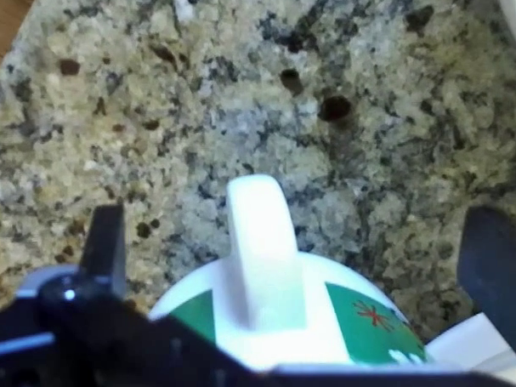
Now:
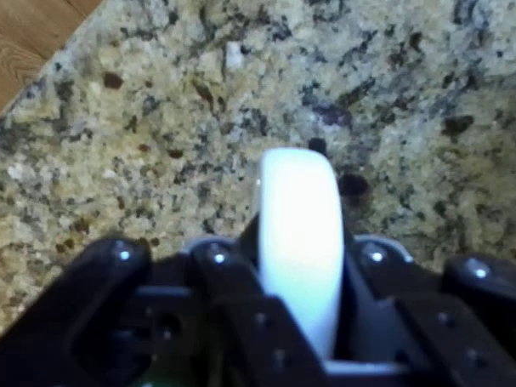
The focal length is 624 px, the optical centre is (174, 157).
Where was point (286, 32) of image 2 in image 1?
out of view
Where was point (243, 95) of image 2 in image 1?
[203, 46]
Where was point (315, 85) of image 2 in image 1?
[271, 16]
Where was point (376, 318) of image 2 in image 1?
on the gripper
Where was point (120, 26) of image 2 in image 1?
[62, 9]
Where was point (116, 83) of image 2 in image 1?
[74, 69]
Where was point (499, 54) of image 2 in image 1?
out of view
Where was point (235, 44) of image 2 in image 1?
out of view
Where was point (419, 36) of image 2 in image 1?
out of view
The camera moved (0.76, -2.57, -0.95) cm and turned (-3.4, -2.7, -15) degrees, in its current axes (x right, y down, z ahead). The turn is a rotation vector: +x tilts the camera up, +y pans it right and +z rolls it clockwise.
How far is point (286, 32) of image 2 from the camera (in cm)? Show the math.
Same point in image 1: out of view, so can't triangulate
Estimated depth ≈ 22.8 cm
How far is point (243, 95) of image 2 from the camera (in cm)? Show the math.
Same point in image 1: (203, 46)
Lens distortion: small
Corrected for the turn = (203, 46) rotated by (3.4, 2.7, 15) degrees = (266, 23)
Shift in y = 23 − 95 = -72 px
Pixels from centre = 23 − 157 = -134 px
Depth = (focal length × move down − pixels from centre × move ahead) ÷ shift = (624 × (-2.57) − (-134) × (-0.95)) ÷ (-72) = (-1603.68 − 127.3) ÷ (-72) = -1730.98 ÷ (-72) = 24.0 cm
